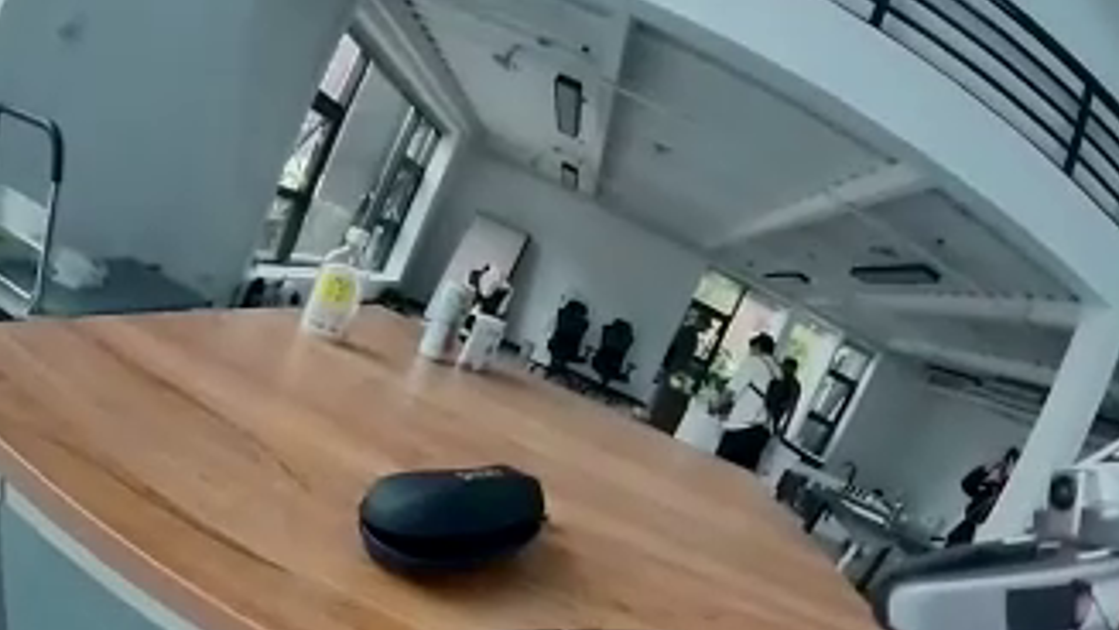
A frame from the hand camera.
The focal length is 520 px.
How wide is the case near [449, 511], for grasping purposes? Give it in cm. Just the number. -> 6.5
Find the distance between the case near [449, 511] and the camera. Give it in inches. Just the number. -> 12.7
